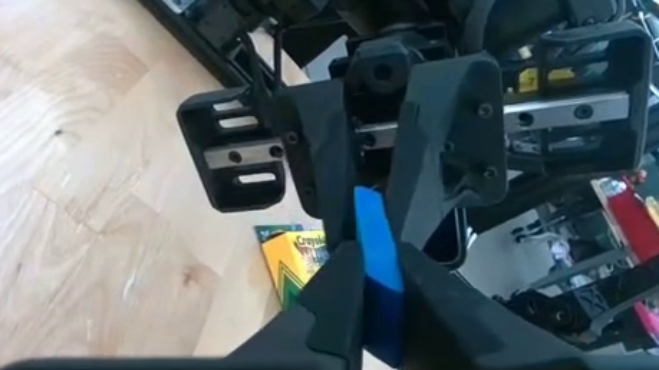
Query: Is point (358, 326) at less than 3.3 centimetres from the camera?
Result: no
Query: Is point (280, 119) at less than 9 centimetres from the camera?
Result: no
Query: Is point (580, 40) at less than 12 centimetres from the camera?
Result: no
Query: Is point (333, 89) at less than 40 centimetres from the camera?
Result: yes
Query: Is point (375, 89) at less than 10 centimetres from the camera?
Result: no
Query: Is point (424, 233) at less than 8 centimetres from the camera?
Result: no
